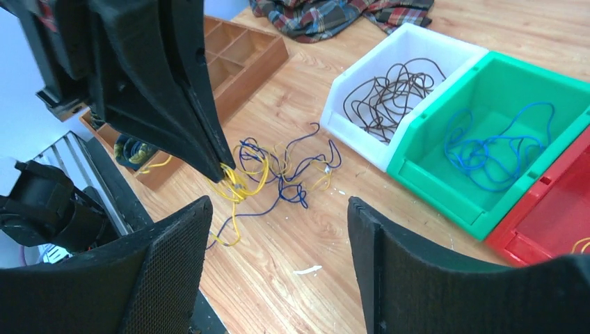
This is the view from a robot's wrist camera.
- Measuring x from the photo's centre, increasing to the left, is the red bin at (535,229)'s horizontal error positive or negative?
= negative
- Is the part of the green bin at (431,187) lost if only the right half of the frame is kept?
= no
